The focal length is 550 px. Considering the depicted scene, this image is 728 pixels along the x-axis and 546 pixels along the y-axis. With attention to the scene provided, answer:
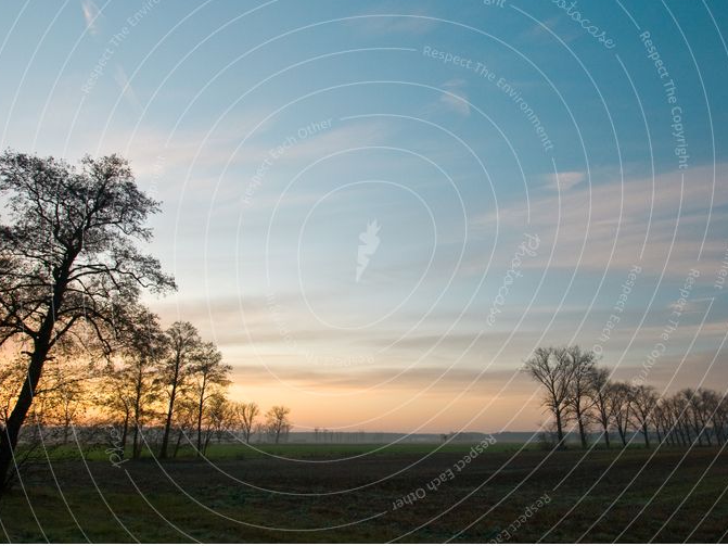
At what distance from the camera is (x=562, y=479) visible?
3993 centimetres

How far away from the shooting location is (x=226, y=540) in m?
16.3

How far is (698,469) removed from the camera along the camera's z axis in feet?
162

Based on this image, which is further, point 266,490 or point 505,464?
point 505,464

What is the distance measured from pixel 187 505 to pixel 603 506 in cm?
1805

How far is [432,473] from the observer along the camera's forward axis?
48.1 m

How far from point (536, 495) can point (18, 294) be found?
84.7 feet

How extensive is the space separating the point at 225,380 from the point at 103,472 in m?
22.9

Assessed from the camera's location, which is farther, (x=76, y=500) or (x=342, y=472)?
(x=342, y=472)

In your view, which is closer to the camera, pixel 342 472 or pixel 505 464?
pixel 342 472

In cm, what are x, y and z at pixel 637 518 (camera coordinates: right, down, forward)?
(1041, 934, 2094)

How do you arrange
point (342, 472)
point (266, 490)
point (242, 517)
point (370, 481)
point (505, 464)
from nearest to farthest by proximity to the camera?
point (242, 517) < point (266, 490) < point (370, 481) < point (342, 472) < point (505, 464)

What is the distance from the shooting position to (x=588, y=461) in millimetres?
62252

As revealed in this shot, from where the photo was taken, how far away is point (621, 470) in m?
48.2

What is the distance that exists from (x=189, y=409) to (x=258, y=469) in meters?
11.8

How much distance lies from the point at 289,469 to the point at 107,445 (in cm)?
3059

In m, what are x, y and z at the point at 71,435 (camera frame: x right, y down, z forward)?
(-11.58, 6.44, 21.90)

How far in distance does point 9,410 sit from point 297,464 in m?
46.3

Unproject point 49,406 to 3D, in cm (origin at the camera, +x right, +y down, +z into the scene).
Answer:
(-1210, 514, 2133)

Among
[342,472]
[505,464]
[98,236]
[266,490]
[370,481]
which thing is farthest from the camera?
[505,464]

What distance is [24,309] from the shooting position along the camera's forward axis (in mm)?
22032

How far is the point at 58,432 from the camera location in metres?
21.7

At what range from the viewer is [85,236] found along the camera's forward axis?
2391 cm
